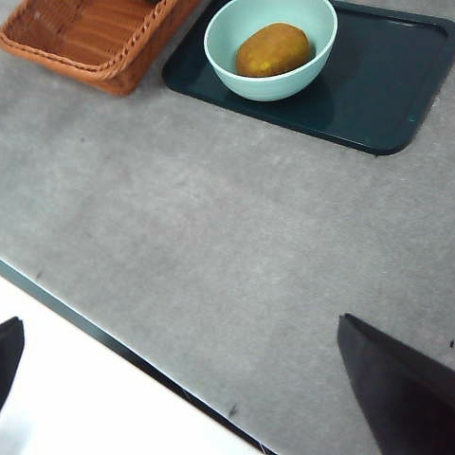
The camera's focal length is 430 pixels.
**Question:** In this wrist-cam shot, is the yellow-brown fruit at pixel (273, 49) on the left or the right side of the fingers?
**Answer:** right

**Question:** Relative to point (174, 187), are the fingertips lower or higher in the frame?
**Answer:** Lower.

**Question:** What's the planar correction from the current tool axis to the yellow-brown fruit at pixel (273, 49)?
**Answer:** 0.085 meters to the right, 0.081 meters up.

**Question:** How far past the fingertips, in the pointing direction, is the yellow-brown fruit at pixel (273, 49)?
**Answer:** Approximately 0.322 meters.

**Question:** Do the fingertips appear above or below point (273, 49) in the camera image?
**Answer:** Below.

